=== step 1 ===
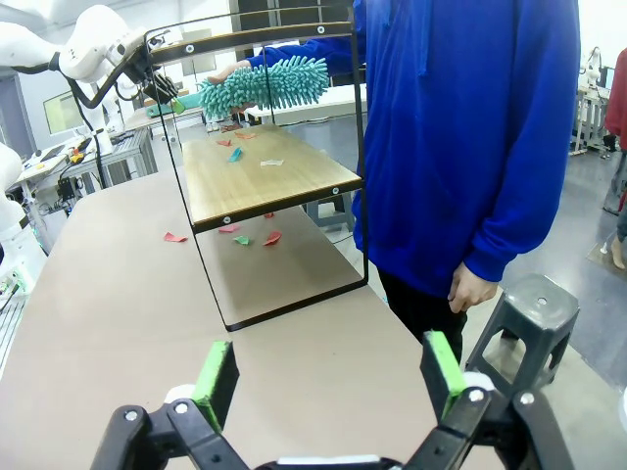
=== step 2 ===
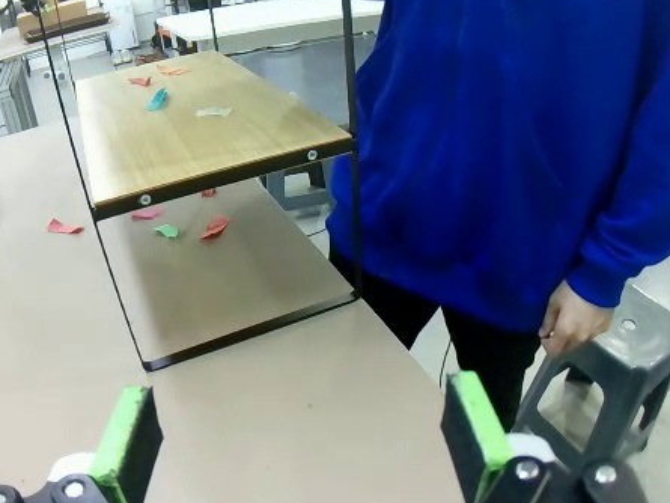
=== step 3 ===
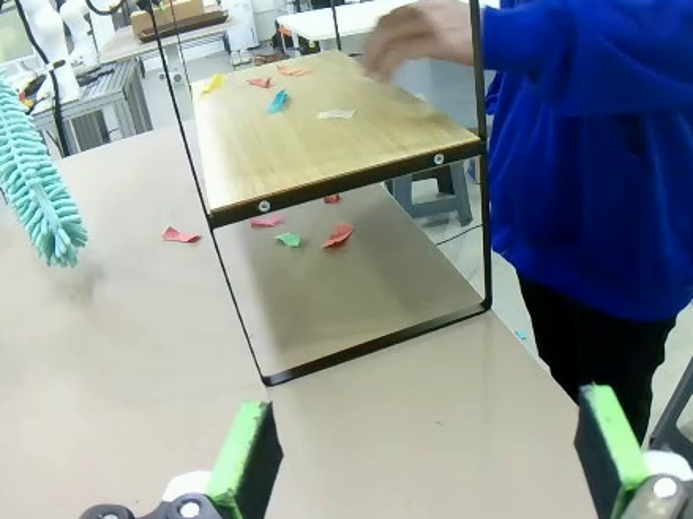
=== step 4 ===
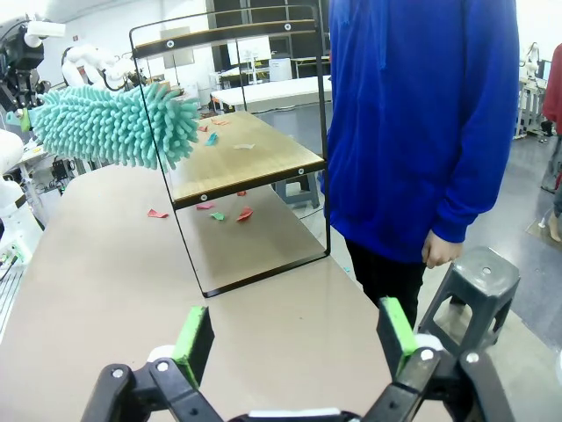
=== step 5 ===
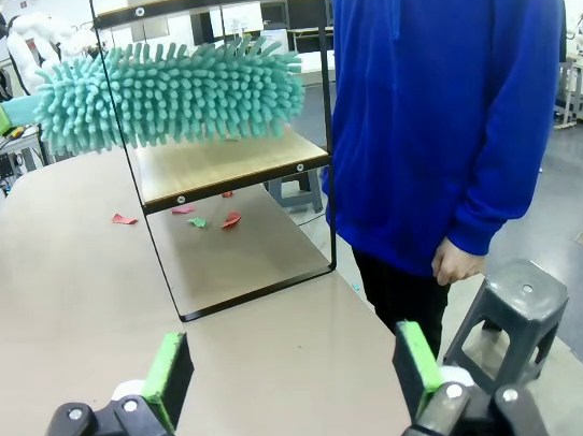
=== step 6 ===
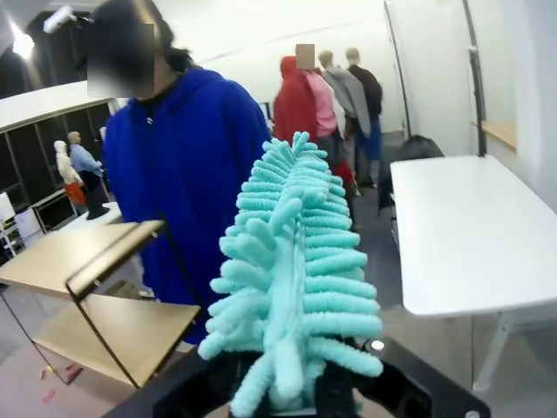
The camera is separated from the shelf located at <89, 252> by 424 millimeters.
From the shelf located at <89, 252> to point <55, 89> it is 6322 millimeters.
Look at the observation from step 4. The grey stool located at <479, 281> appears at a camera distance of 922 millimeters.
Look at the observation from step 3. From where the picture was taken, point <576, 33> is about 376 millimeters away.
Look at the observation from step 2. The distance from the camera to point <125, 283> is 535 millimeters.
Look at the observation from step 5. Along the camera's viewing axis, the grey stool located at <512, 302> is 948 millimeters out.
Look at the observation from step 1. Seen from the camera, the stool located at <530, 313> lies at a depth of 926 millimeters.
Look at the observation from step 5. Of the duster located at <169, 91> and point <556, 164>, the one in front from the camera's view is the duster located at <169, 91>.
